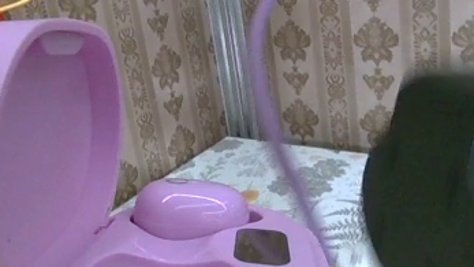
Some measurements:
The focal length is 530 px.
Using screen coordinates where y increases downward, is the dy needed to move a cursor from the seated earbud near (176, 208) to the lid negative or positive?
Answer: Negative
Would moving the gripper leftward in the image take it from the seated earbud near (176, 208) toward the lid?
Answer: Yes
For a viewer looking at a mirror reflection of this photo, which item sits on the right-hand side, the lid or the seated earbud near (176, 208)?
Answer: The lid
